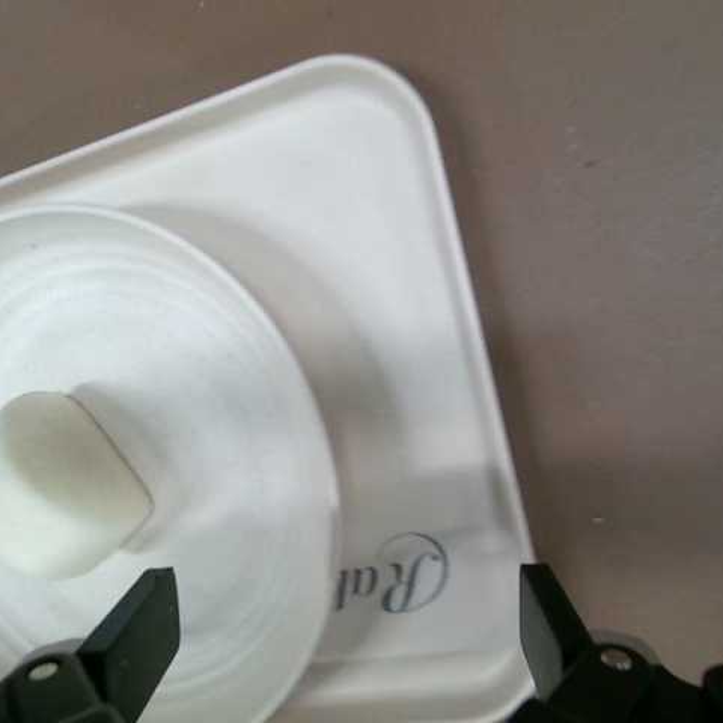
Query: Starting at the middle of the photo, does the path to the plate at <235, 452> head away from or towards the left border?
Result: towards
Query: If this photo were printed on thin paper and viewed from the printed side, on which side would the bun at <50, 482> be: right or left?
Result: left
